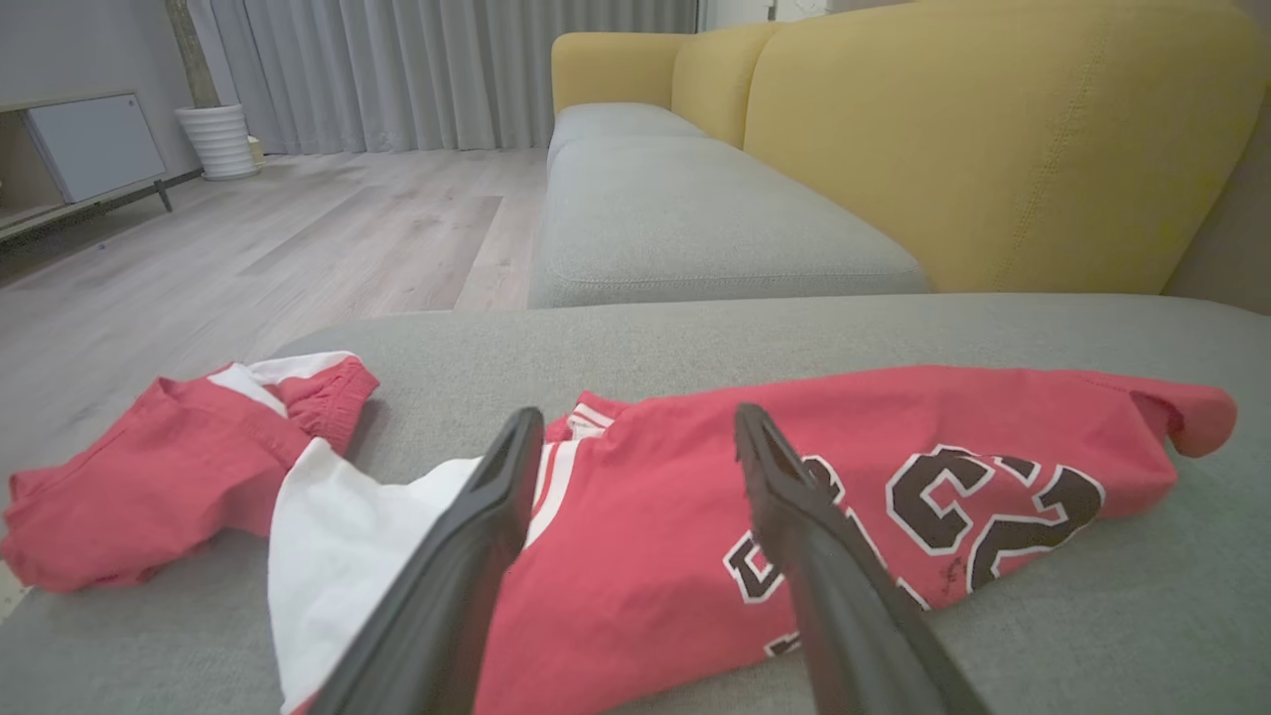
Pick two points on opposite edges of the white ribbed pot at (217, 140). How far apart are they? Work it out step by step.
Actual size ≈ 27.9 cm
Edge pixels: (194, 147), (246, 133)
Size in the image = √((246 − 194)² + (147 − 133)²) = 54 px
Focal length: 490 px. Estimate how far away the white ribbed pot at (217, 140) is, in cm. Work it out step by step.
Depth = focal length × actual size ÷ size in the image = 490 × 27.9 ÷ 54 = 253.2 cm
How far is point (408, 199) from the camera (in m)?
2.274
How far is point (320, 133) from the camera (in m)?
3.294
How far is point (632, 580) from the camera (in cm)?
18.0
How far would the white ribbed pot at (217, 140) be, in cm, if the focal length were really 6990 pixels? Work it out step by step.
Depth = focal length × actual size ÷ size in the image = 6990 × 27.9 ÷ 54 = 3611.5 cm
